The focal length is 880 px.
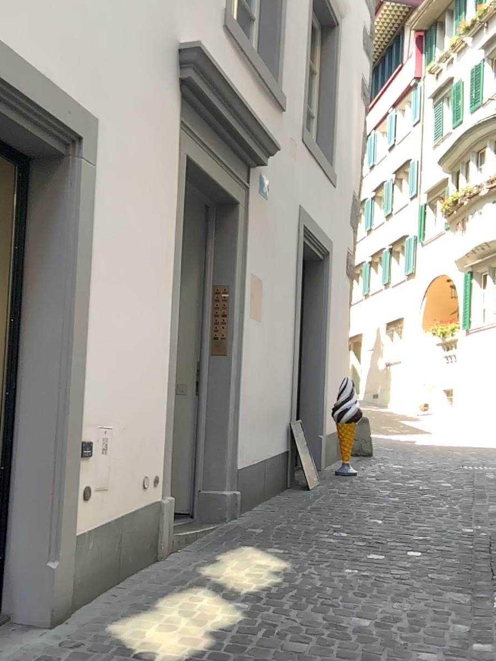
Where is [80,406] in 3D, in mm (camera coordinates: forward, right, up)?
(3906, -750, -339)

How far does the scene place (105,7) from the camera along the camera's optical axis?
423 centimetres

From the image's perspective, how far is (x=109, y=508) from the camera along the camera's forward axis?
14.0 ft

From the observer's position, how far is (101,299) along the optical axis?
4.11 m

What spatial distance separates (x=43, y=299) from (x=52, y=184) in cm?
52

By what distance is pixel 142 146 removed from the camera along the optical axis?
4.66 meters

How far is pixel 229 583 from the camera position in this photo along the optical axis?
4.42 metres

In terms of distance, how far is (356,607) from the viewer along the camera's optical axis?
4.08m

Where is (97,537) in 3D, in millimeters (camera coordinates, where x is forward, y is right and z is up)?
(4157, -724, -996)

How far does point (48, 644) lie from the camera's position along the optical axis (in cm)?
341

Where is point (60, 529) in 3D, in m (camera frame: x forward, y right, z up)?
(3.75, -0.81, -0.86)

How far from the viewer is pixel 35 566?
12.1 feet

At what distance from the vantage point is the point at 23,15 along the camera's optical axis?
3.51 m

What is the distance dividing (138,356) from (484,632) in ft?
6.96
